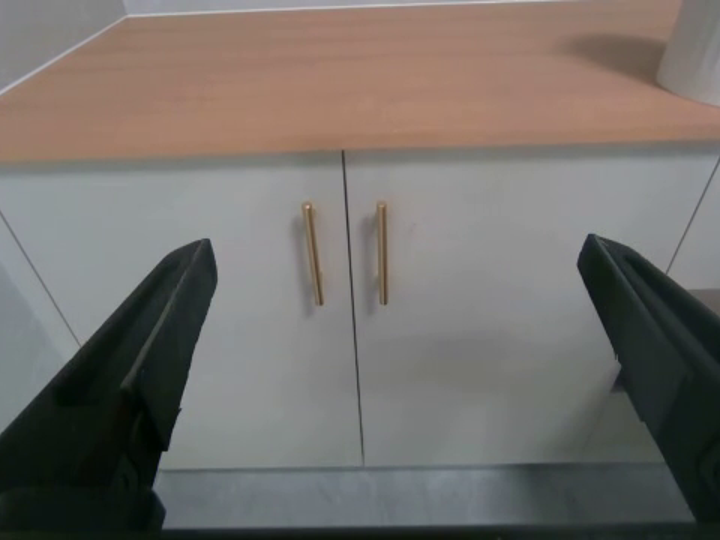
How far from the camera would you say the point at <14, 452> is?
68 millimeters
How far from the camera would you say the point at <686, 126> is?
488 millimeters
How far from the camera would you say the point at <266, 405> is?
827 millimeters
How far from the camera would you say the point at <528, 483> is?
1013 millimeters
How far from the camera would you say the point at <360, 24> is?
864 millimeters
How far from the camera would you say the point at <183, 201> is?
555 millimeters
